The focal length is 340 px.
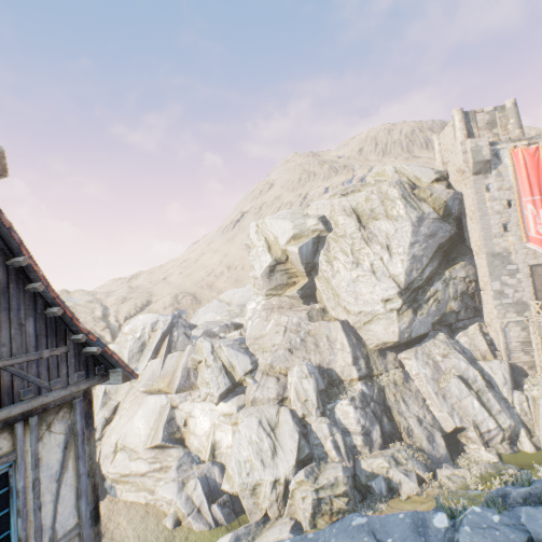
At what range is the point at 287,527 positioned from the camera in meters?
19.0

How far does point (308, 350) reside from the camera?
29256 millimetres

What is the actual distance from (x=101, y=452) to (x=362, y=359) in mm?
20884

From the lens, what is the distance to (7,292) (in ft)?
14.1

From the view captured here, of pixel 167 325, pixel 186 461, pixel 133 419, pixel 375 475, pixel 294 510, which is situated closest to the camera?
pixel 294 510

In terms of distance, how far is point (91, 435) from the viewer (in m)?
5.50

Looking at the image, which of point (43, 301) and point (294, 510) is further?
point (294, 510)

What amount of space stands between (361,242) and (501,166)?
1259cm

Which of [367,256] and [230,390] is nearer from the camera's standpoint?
[230,390]

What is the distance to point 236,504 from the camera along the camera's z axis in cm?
2169

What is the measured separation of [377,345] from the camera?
29.2 m

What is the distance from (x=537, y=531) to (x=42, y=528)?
278 inches

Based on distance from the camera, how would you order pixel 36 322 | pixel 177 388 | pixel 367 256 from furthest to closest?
pixel 367 256 > pixel 177 388 > pixel 36 322

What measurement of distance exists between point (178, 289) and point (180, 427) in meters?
35.4

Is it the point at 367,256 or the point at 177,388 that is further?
the point at 367,256

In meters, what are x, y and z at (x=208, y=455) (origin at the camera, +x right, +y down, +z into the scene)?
(-4.35, 12.71, 24.07)

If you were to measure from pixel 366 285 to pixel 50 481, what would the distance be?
2742 cm

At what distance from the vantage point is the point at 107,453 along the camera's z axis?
81.5 ft

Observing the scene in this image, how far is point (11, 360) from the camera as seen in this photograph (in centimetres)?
423

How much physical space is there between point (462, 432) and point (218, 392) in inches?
700

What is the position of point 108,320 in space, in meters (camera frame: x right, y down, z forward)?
(-23.27, 7.04, 48.56)

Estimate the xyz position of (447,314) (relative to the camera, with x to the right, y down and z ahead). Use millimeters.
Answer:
(14756, 3576, 29632)

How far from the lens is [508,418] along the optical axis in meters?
24.9
